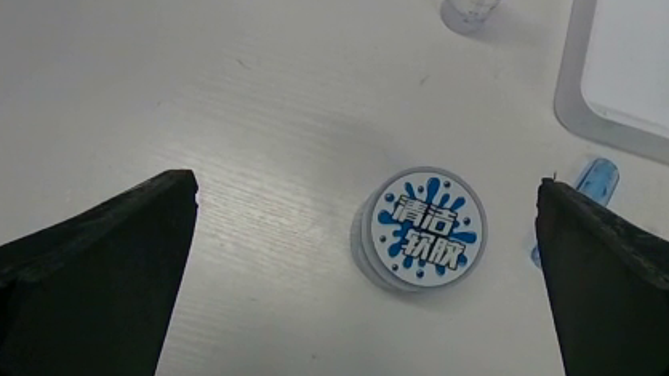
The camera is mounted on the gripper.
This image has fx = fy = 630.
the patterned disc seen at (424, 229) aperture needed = 6.2 cm
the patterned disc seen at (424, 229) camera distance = 32.1 cm
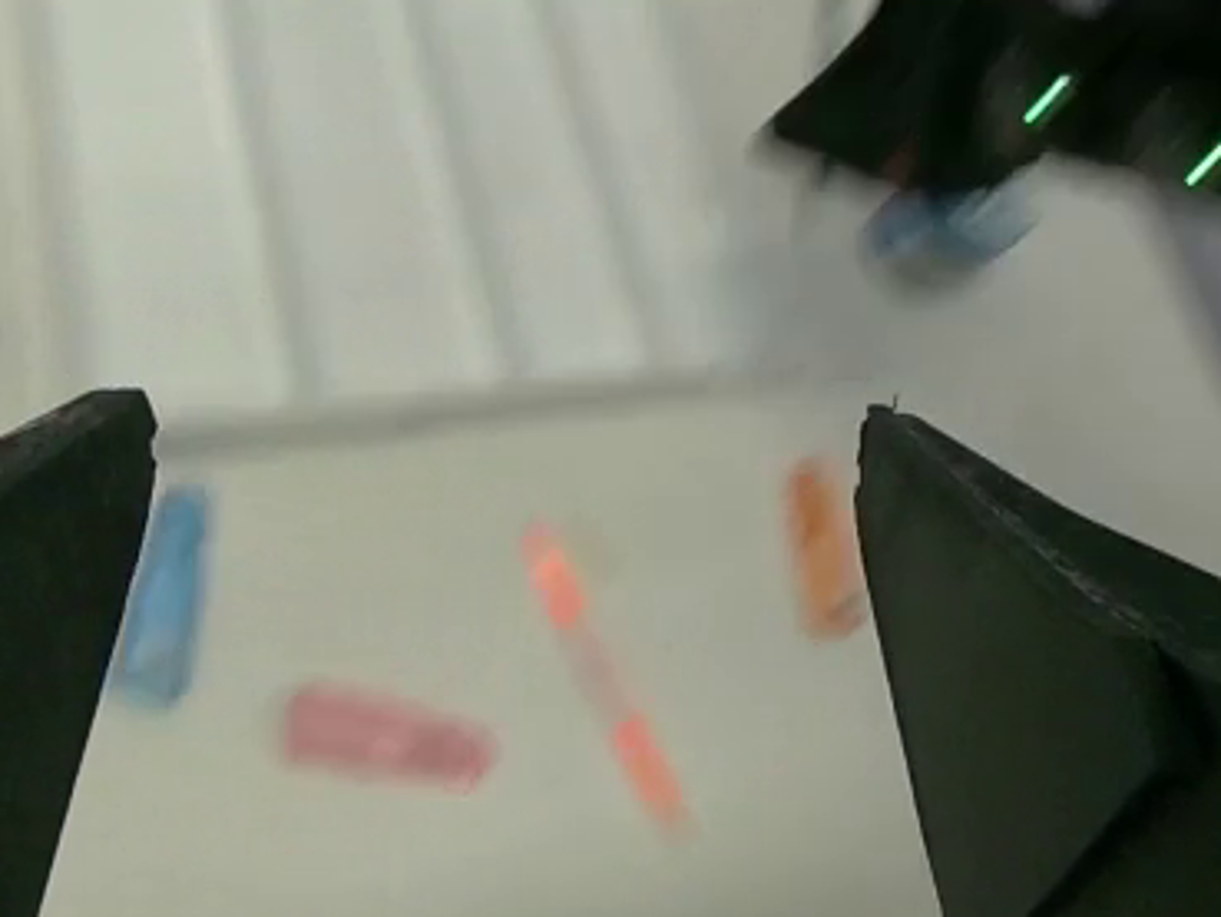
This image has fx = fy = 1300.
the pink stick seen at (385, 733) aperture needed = 3.1 cm
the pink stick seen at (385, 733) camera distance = 50.2 cm
